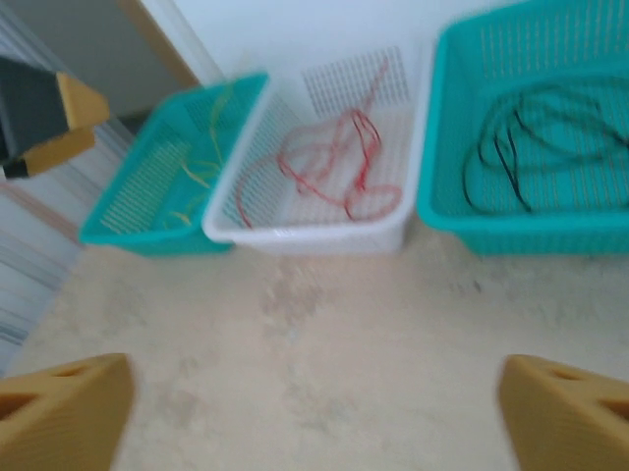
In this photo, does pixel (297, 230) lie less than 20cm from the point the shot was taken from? No
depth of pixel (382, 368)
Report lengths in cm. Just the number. 39.6
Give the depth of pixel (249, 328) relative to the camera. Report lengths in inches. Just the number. 19.6
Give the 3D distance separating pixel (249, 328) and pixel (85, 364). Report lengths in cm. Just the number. 42.5
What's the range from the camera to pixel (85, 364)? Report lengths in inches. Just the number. 3.3
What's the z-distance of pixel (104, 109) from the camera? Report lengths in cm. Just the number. 26.9
